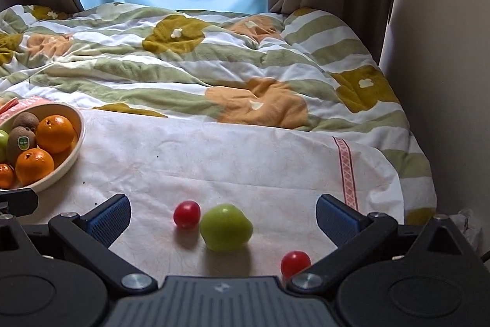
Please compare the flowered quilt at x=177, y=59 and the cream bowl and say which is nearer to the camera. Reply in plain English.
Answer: That would be the cream bowl.
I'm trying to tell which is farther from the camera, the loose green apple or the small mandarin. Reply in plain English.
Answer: The small mandarin is deeper.
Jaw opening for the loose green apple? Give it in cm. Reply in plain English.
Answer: About 5.2 cm across.
